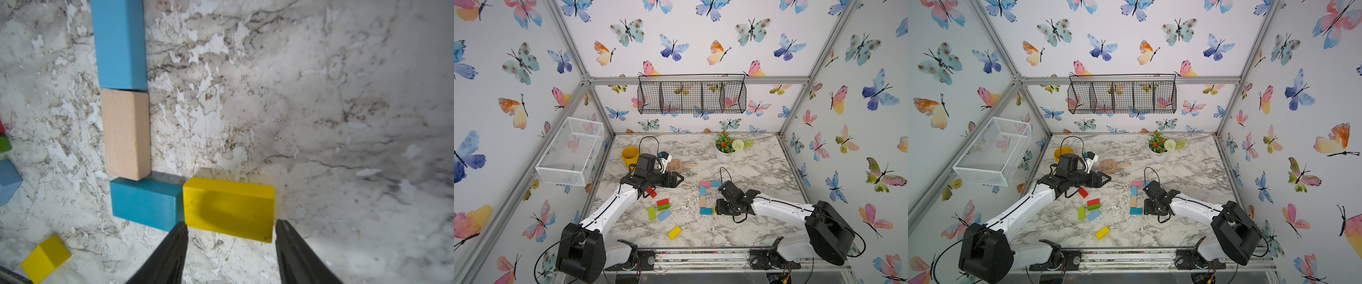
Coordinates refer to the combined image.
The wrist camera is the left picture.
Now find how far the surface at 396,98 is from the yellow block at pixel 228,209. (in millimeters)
105 millimeters
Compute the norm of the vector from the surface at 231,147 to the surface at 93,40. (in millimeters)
130 millimeters
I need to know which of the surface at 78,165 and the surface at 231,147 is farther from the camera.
the surface at 78,165
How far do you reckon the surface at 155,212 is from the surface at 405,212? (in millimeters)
157 millimeters
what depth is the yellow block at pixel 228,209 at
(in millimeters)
94 millimeters
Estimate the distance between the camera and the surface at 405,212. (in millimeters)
90 millimeters
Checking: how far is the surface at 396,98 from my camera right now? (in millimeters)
82 millimeters
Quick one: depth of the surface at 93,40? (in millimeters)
121 millimeters
